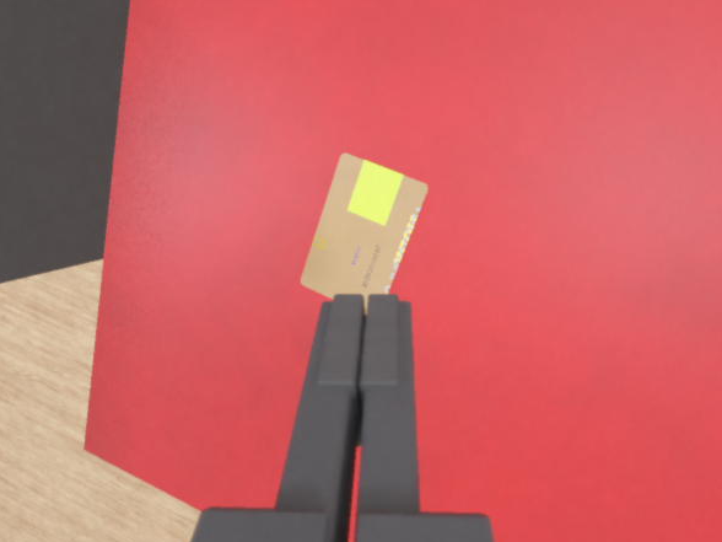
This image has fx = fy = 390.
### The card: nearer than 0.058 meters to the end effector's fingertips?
no

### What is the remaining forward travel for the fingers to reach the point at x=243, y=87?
0.157 meters

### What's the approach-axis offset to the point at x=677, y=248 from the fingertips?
0.076 meters

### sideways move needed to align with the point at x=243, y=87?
0.084 meters to the left

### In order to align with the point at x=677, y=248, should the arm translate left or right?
right

